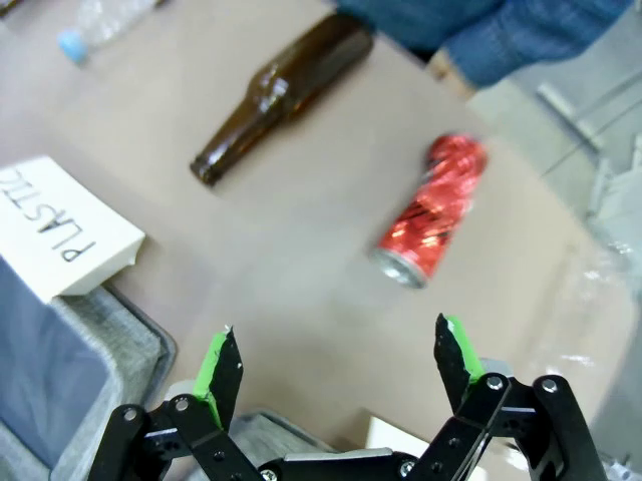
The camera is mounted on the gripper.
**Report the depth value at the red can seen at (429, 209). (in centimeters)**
approximately 26.9 cm

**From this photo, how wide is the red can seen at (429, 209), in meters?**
approximately 0.042 m

